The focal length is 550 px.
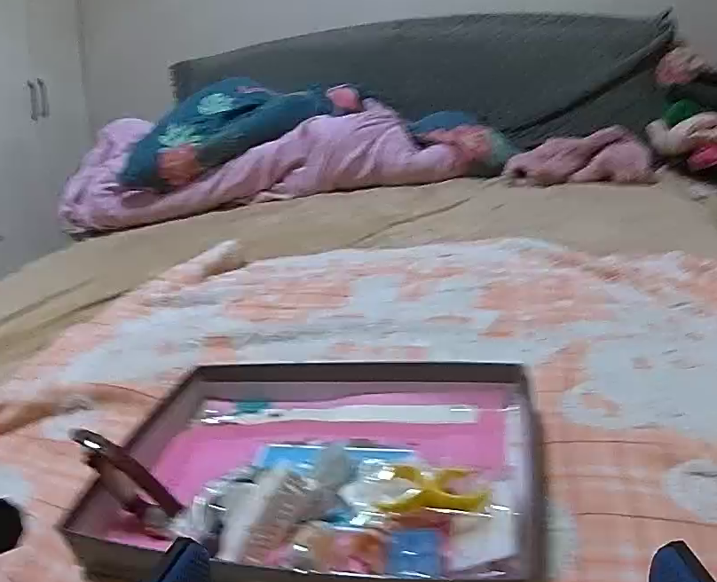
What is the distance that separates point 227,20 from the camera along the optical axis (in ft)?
7.813

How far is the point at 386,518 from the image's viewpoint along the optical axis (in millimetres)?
303

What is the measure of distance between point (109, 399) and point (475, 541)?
408 mm

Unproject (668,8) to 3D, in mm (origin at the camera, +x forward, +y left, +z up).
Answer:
(1734, -1169, 1221)

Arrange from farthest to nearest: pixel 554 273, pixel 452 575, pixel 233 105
pixel 233 105
pixel 554 273
pixel 452 575

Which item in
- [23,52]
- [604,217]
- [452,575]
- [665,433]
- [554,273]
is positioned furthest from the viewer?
[23,52]

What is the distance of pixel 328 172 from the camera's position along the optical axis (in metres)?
1.603

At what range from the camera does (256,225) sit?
4.371 ft

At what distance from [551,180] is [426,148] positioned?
39.8cm

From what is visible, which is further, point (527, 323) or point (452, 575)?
point (527, 323)

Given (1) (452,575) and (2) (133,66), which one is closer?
(1) (452,575)

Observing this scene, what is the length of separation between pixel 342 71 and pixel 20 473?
204.3cm

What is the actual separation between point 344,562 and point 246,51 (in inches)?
97.04

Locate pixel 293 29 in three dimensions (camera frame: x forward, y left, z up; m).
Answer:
(2.309, 0.327, 1.217)

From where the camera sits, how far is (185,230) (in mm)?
1456

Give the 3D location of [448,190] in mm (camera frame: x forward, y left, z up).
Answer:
(1460, -238, 279)

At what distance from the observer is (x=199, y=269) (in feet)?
2.996

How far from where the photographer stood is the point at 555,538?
0.283m

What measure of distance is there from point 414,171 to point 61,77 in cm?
222.5

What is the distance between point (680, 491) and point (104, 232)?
1.803 metres

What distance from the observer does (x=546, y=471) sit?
0.342 meters

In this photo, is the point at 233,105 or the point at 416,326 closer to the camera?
the point at 416,326

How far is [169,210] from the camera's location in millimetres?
1653
